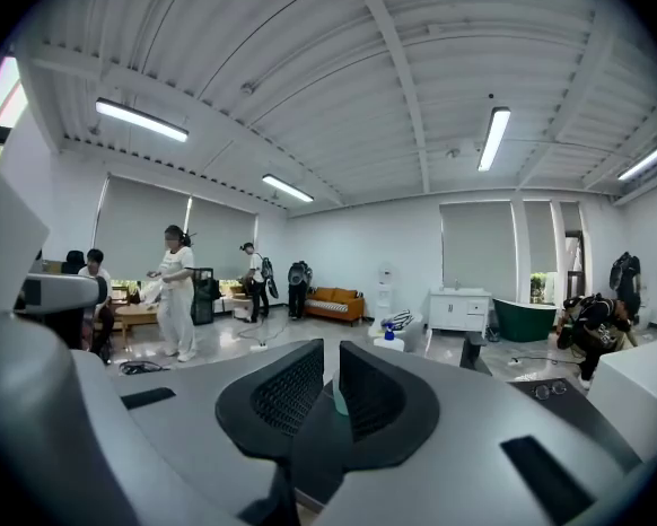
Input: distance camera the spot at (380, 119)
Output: 1.5 m from the camera.
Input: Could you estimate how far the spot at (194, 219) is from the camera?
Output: I'd say 3.0 m.
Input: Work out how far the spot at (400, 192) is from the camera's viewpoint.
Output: It's 3.2 m away.
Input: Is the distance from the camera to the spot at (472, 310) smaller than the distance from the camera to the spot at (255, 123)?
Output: No
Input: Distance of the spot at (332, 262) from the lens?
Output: 4.1 m, roughly.
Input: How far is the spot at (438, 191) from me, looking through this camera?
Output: I'd estimate 2.8 m.
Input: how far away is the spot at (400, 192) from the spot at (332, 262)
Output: 2.2 m
